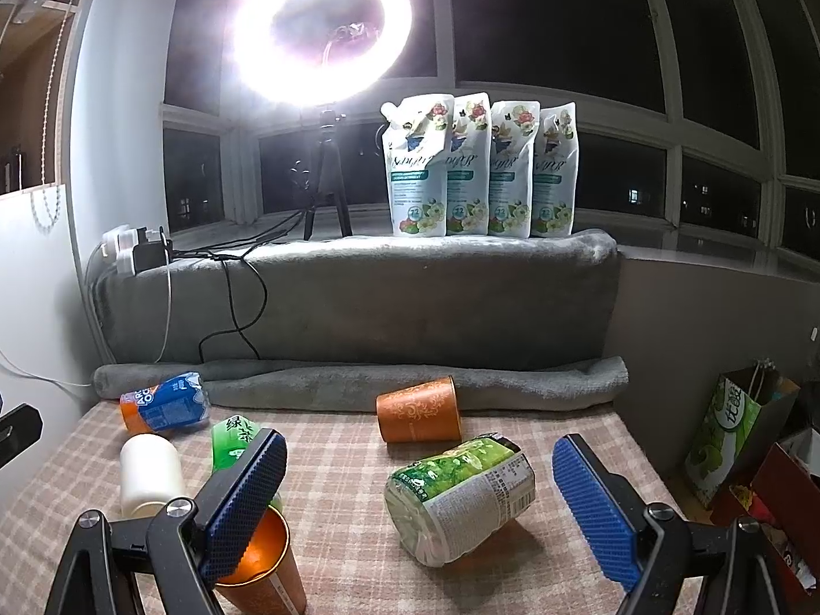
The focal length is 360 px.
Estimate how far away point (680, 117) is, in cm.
90.7
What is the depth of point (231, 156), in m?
1.00
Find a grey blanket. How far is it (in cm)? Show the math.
Position in the image: (290, 385)
Endpoints: (360, 365), (361, 411)
Size in the image = √((361 - 360)² + (411 - 365)²) = 46 px
True size ≈ 5.9 cm
Depth = focal length × true size / size in the image = 360 × 5.9 / 46 = 46.2 cm
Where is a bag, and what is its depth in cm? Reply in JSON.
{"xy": [416, 140], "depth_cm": 47.8}
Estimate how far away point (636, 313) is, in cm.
44.0
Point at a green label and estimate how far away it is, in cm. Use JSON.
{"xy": [406, 174], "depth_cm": 49.4}
